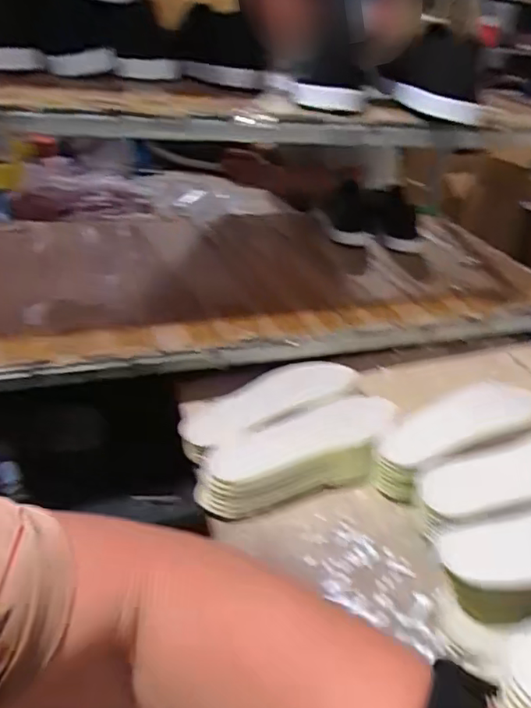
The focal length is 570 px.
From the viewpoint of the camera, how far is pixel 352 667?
8.12 inches

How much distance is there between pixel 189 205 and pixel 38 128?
689 mm

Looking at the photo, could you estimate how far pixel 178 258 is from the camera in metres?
1.020

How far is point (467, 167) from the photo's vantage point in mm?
2529

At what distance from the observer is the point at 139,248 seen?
1062 millimetres

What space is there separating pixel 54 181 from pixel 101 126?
0.666 meters

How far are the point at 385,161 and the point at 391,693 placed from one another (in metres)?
1.661

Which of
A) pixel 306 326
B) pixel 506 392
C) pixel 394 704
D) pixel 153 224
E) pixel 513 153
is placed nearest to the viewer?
pixel 394 704

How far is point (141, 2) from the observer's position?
0.734m

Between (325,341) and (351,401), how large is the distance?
113 millimetres

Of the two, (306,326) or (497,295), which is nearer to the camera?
(306,326)

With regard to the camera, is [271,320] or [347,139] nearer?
[347,139]

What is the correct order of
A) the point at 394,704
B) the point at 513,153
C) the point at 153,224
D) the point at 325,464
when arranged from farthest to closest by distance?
the point at 513,153 > the point at 153,224 > the point at 325,464 > the point at 394,704

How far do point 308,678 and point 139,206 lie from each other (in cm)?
107.9

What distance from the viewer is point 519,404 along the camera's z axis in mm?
697

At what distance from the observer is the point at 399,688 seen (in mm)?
203

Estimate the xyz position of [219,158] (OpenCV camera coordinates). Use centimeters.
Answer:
(-12.7, -55.1, 161.0)

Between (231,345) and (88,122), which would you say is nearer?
(88,122)

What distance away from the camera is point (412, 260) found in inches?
42.65

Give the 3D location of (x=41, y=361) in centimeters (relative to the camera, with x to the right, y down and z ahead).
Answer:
(-26.4, 0.8, 70.0)

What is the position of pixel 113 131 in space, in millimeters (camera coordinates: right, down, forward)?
(-151, -223, 580)

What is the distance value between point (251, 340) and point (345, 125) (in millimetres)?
296

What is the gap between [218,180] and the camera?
5.240 ft
